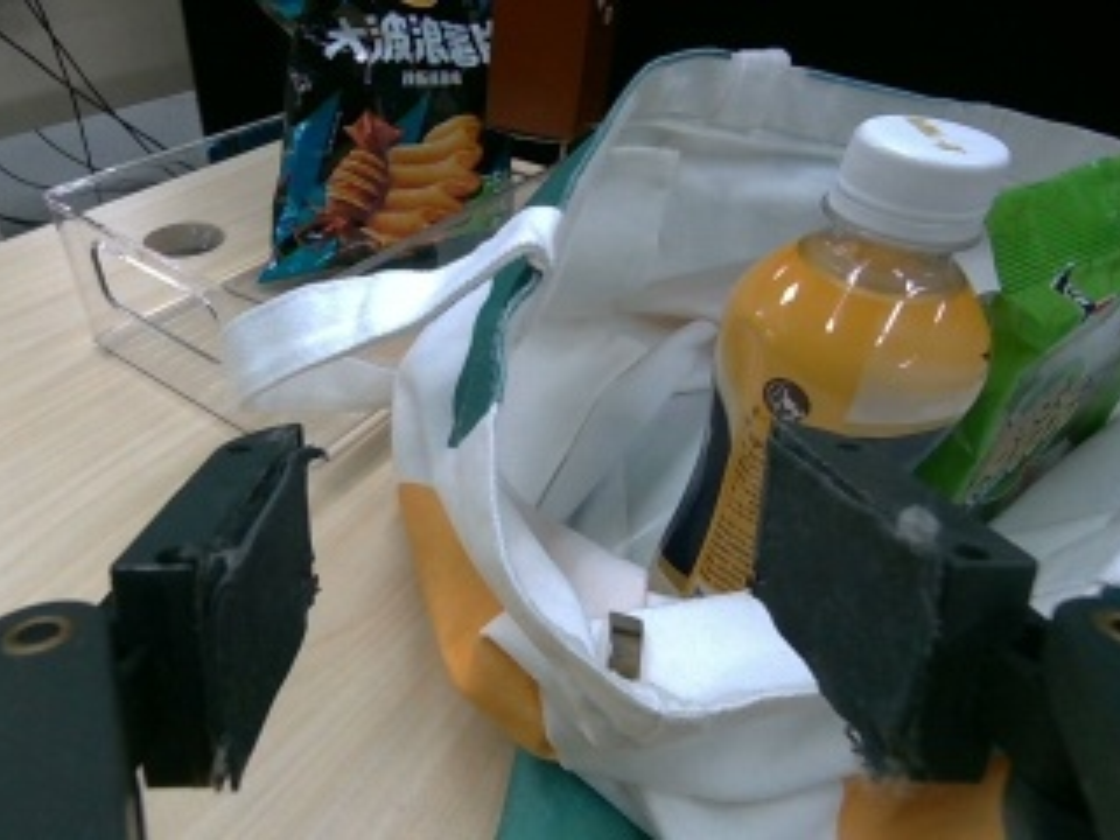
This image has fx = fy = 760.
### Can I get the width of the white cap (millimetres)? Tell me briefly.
Probably around 29 mm.

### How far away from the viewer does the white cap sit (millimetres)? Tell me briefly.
That's 146 mm.

